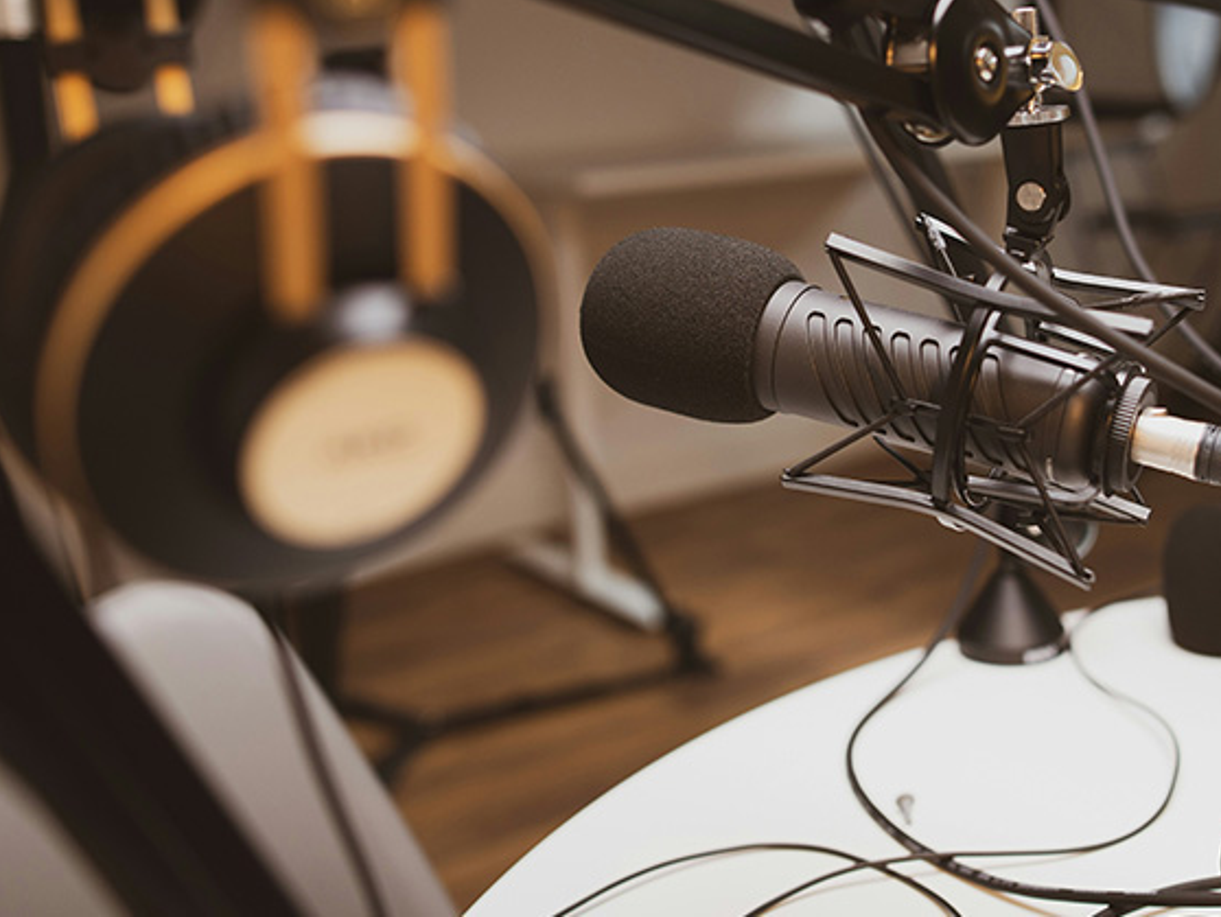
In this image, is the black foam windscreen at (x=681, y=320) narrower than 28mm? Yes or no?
no
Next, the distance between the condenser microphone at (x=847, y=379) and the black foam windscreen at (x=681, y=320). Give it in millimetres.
Best guess: 56mm.
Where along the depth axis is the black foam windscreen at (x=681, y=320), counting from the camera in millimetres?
466mm from the camera.
